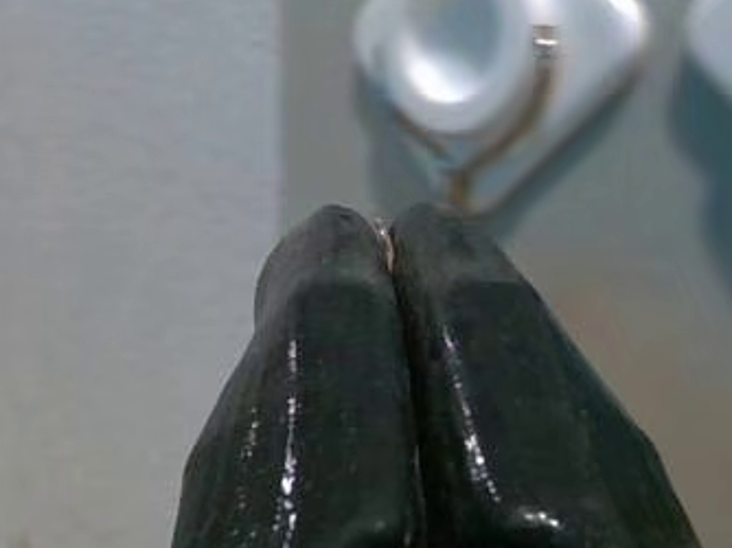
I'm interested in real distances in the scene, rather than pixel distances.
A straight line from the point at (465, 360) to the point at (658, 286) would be 4.2 centimeters long.
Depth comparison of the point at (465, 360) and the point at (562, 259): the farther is the point at (562, 259).
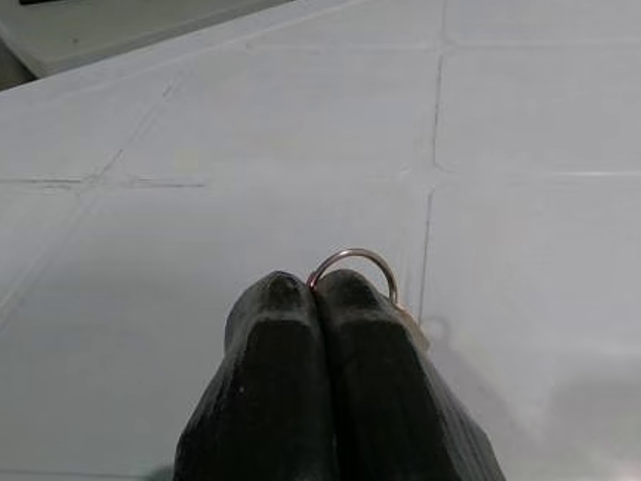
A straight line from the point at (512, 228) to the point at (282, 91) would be 12.1 centimeters long.
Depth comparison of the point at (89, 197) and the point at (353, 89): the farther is the point at (353, 89).
